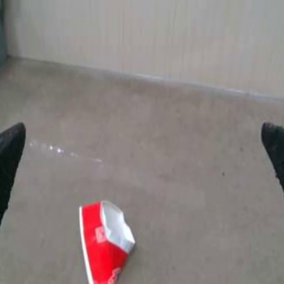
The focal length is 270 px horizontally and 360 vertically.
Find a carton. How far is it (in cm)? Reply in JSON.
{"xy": [105, 244], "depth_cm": 53.2}
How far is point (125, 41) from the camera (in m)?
1.070
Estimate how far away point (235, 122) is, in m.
0.883
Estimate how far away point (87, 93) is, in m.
1.019
